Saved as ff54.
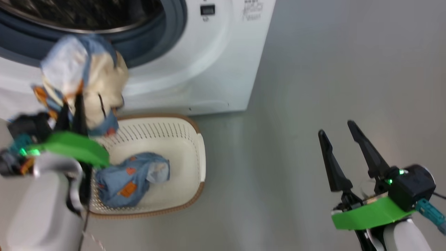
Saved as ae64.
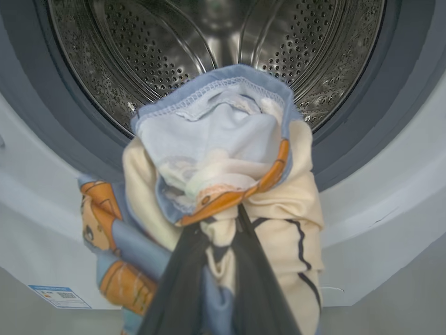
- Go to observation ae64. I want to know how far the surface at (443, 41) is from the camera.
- 0.137 m
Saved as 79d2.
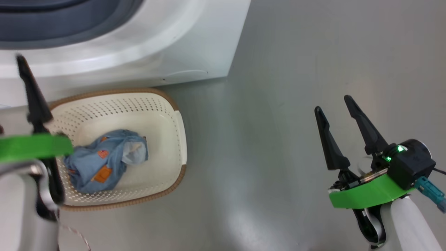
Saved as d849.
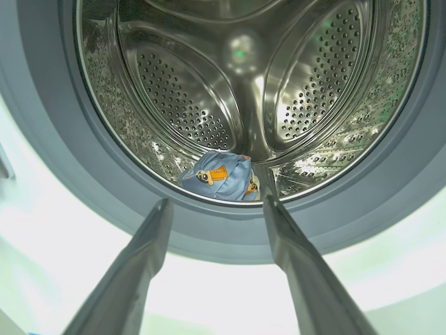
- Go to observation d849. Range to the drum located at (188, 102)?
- 0.481 m
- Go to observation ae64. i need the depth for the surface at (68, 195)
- 0.220 m
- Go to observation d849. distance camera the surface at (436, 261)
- 0.186 m
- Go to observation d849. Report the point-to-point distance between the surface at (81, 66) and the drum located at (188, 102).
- 0.297 m
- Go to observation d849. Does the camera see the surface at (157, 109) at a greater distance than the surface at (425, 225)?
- Yes
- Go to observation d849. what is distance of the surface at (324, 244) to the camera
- 0.190 m
